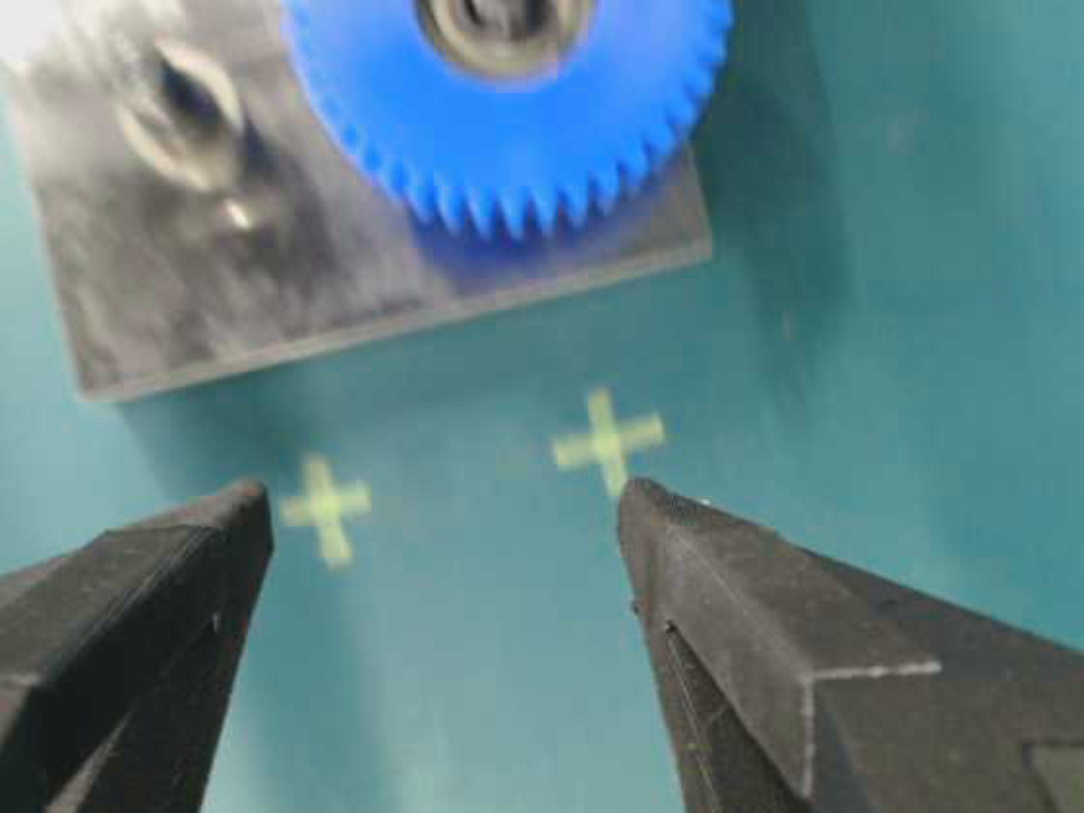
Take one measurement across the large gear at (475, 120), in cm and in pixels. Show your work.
Real span ≈ 7.0 cm
Edge pixels: (322, 120), (695, 120)
Span in pixels = 695 - 322 = 373 px
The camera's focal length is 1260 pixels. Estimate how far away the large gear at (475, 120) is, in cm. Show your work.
Depth = focal length * real span / span in pixels = 1260 * 7.0 / 373 = 23.6 cm
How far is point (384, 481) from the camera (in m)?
0.313
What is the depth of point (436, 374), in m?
0.311
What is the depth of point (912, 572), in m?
0.307
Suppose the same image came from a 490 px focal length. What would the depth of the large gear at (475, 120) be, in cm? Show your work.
Depth = focal length * real span / span in pixels = 490 * 7.0 / 373 = 9.2 cm
